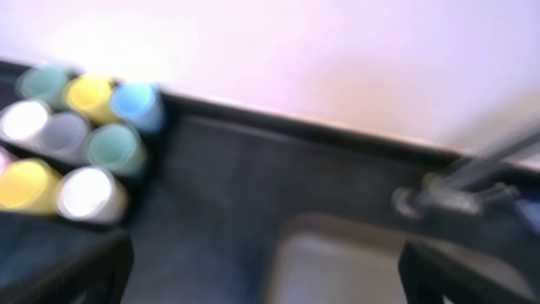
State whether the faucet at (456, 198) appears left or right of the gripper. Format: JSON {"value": "right"}
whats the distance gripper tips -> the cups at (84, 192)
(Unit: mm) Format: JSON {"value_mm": 407}
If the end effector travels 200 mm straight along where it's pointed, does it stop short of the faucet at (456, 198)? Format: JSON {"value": true}
